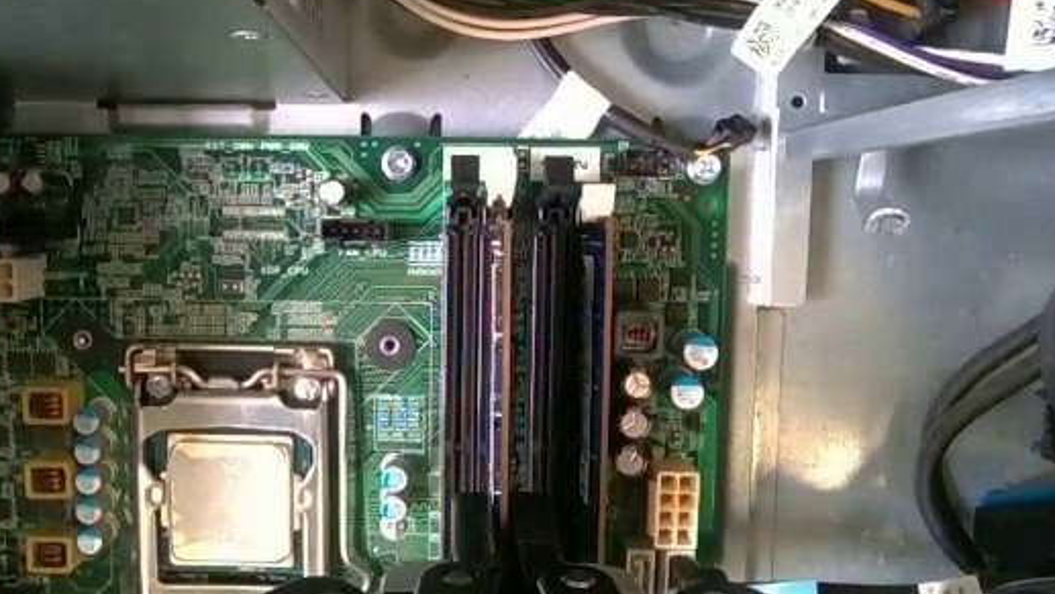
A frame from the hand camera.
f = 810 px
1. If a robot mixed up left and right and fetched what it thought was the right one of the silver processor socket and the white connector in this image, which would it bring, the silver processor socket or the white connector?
the silver processor socket
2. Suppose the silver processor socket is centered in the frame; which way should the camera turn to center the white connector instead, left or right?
right
